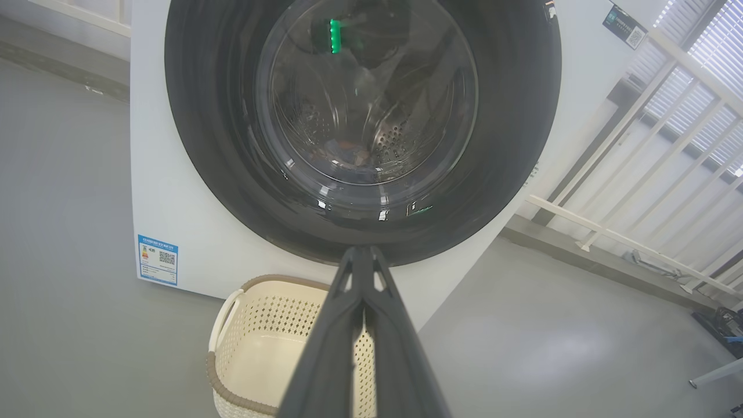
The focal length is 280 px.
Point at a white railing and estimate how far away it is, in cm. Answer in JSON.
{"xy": [605, 228], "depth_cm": 164.8}
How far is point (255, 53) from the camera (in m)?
0.349
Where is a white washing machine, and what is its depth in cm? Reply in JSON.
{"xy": [341, 118], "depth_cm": 40.6}
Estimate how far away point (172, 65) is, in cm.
31.5
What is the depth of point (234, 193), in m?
0.405
